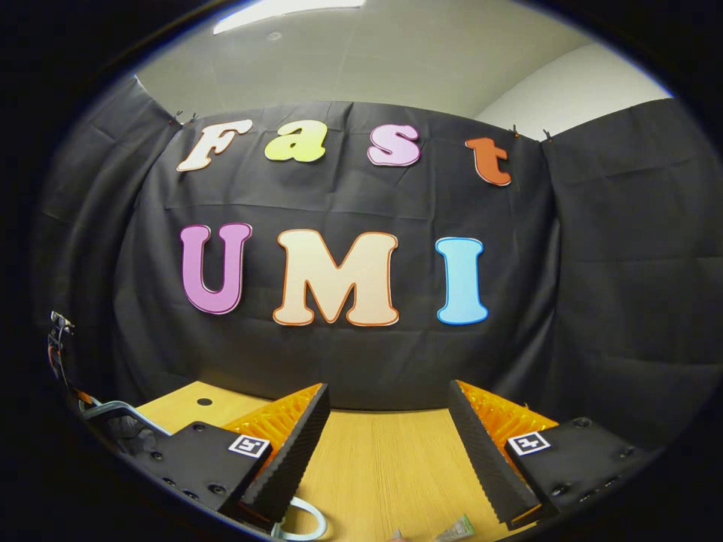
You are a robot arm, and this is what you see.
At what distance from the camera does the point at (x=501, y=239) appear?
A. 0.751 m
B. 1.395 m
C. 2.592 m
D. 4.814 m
A

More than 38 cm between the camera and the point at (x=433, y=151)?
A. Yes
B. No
A

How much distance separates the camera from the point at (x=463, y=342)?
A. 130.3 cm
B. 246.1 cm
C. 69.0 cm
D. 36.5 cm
C

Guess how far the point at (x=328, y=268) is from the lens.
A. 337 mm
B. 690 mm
B

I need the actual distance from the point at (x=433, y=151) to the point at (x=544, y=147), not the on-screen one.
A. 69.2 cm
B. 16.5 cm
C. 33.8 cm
A

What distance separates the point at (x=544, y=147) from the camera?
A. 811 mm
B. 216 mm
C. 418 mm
A

